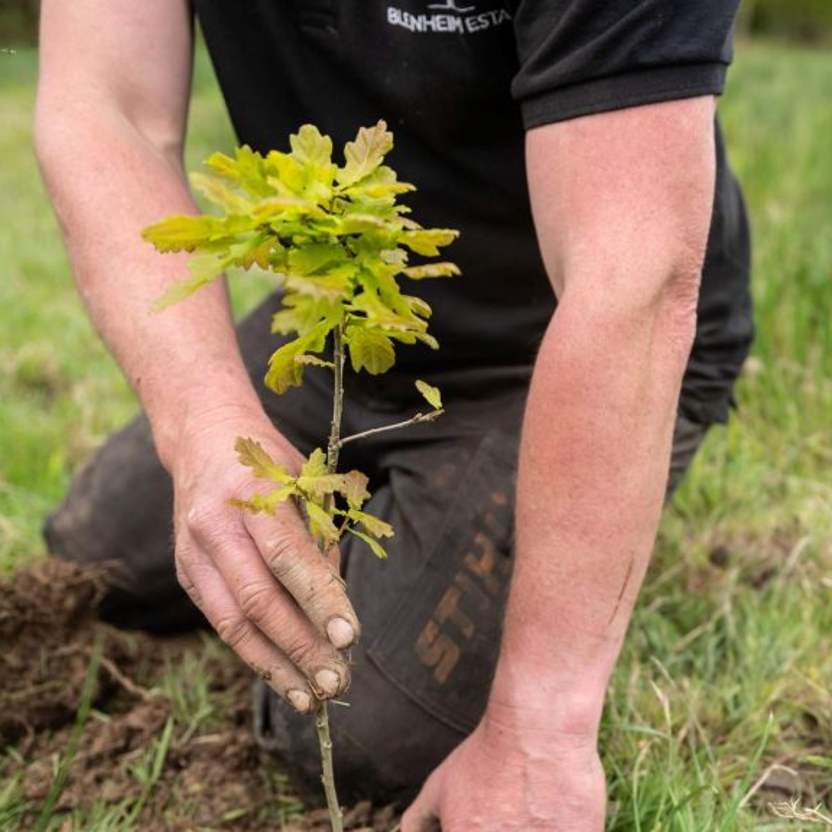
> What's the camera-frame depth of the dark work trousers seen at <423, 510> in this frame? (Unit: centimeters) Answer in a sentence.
That's 77.8 centimeters.
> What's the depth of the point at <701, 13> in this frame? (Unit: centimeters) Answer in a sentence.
That's 55.1 centimeters.
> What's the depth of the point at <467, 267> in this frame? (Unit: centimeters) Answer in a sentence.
That's 76.9 centimeters.
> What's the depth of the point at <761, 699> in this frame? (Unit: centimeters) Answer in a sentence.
That's 74.0 centimeters.
